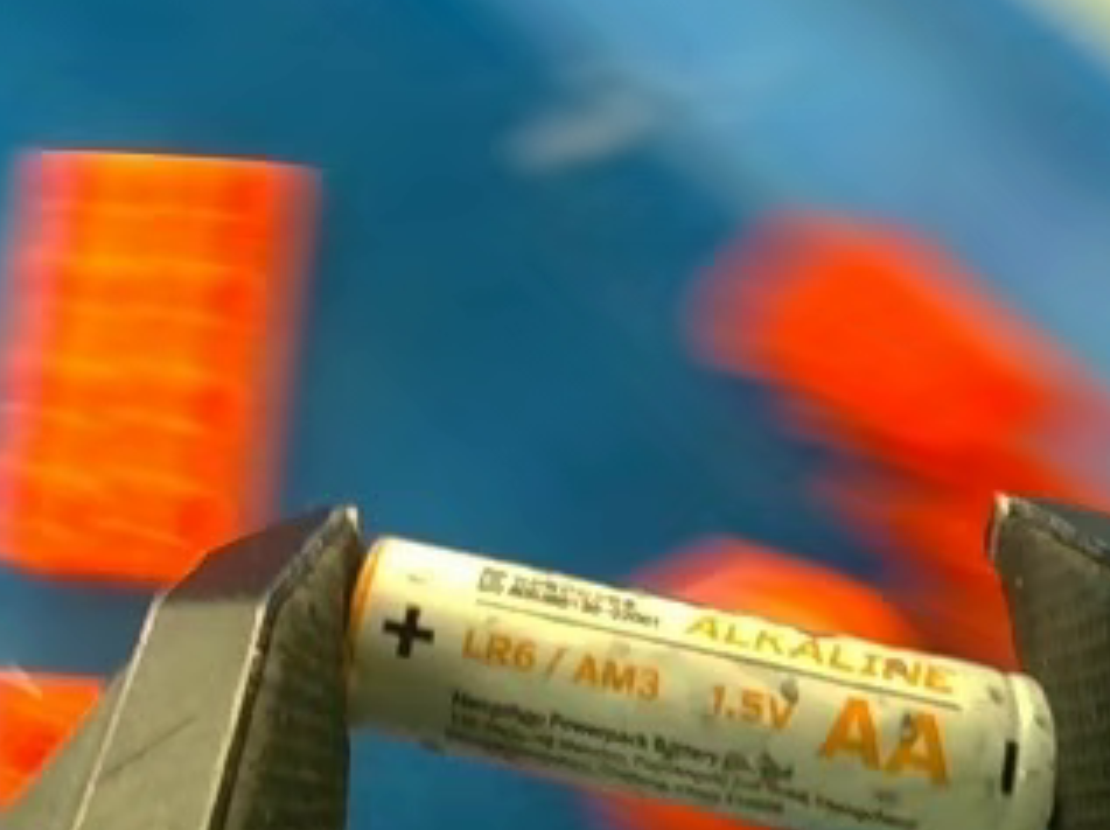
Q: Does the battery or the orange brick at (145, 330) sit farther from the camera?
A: The orange brick
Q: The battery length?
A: 4.7 cm
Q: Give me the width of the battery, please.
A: 1.3 cm
